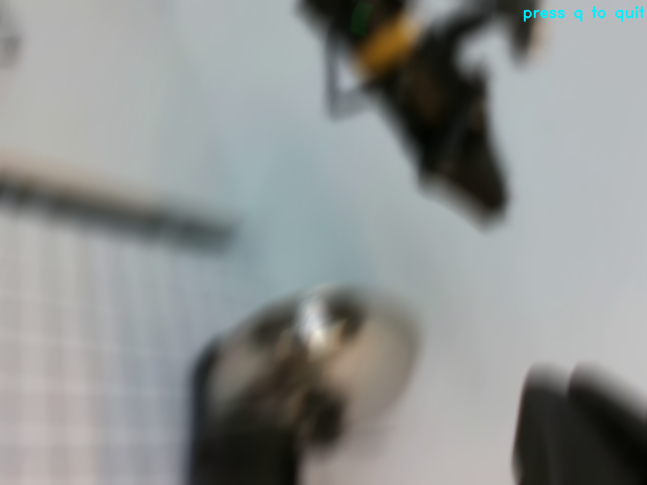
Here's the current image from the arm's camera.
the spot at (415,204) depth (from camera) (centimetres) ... 71.1
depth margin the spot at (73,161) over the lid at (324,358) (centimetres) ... 24.8
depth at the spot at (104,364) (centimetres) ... 60.2
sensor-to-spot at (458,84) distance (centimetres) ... 38.7
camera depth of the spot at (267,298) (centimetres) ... 85.2
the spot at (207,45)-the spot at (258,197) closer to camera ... spot at (258,197)
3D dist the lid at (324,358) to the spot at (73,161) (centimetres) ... 44.6
